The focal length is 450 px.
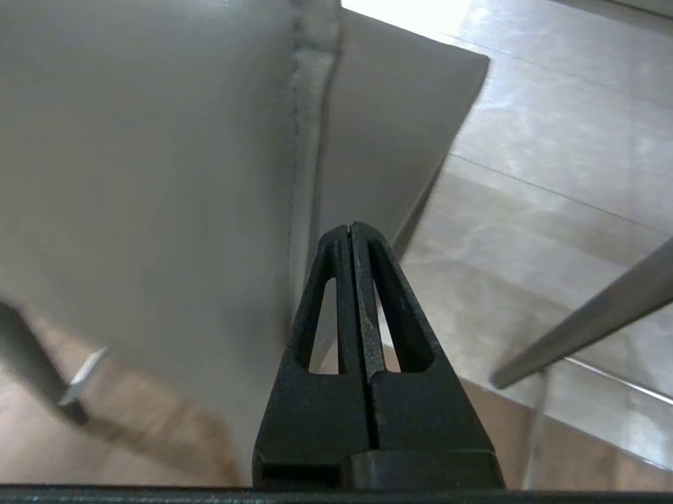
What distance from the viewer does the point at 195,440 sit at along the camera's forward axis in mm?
743

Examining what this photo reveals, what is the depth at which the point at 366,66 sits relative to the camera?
0.419 m

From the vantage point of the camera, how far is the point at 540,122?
138.5 cm

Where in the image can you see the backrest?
(74,139)

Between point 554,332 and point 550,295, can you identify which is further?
point 550,295

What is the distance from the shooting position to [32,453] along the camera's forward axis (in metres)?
0.698

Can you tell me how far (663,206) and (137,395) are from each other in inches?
53.20

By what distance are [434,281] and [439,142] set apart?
2.151ft

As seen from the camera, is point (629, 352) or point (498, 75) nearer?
point (629, 352)

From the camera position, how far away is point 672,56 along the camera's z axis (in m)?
1.697

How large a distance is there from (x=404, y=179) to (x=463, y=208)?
0.832 meters

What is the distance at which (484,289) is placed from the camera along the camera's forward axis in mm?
996

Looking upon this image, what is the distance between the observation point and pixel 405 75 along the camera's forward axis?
41.6 cm

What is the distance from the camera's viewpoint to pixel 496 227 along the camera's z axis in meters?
1.111

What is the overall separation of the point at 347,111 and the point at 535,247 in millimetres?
851

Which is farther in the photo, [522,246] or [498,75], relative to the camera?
[498,75]

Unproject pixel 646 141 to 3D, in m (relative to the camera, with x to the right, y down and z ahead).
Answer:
(0.933, -0.335, 1.401)

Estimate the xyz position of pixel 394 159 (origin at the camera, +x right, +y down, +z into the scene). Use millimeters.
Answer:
(45, -71, 353)
